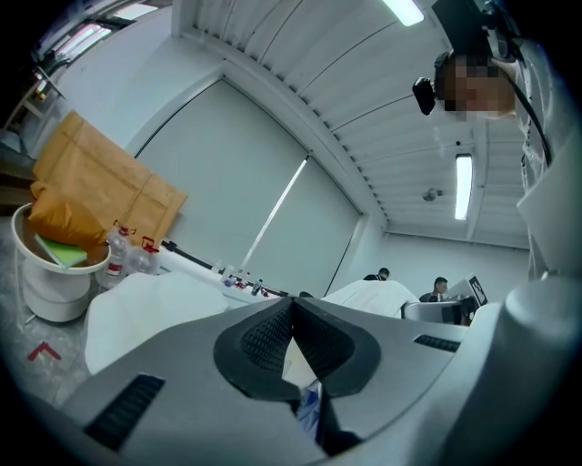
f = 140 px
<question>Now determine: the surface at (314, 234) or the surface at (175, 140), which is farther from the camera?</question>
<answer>The surface at (314, 234).</answer>
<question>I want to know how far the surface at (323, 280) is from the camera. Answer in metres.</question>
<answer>About 2.57 meters.</answer>
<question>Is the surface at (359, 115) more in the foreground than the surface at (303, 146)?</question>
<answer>Yes.</answer>
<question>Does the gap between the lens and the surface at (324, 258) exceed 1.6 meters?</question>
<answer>Yes.</answer>
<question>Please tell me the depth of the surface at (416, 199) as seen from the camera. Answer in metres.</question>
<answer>About 2.19 meters.</answer>
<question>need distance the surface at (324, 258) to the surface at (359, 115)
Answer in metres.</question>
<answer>About 2.43 meters.</answer>
